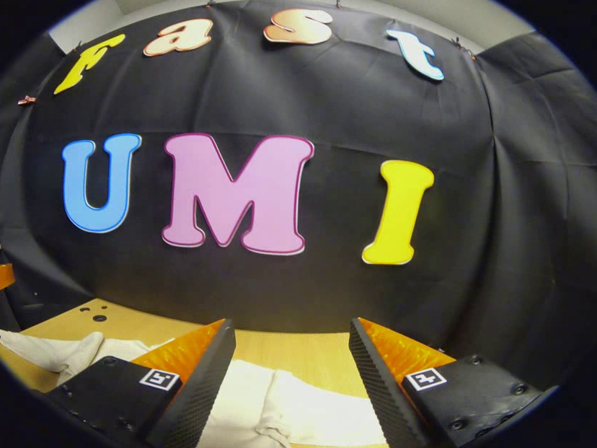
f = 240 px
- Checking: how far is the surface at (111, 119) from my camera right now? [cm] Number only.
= 41.5
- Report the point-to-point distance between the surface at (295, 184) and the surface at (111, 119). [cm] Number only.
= 56.6
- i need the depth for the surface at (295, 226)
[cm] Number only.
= 54.6
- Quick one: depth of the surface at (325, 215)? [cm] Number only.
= 55.5
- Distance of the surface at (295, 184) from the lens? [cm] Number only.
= 52.6
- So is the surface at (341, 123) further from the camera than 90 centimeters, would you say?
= no
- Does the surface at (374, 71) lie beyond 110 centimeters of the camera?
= no
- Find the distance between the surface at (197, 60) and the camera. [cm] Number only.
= 43.9
